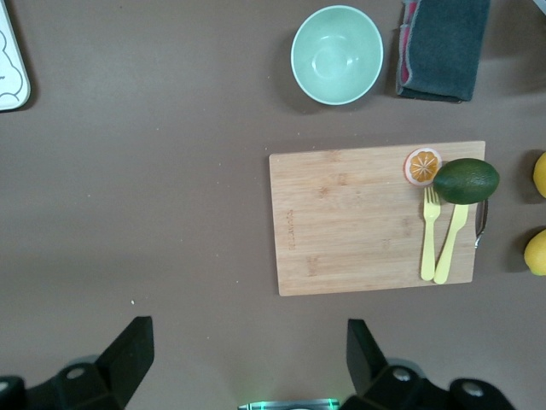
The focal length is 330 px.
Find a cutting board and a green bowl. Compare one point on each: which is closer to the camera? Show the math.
Cutting board: pixel (350, 222), depth ≈ 52.5 cm
Green bowl: pixel (336, 59), depth ≈ 46.3 cm
Compare the depths: 46.3 < 52.5
Answer: green bowl
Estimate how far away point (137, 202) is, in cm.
52.8
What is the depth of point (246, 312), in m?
0.579
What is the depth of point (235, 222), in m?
0.538
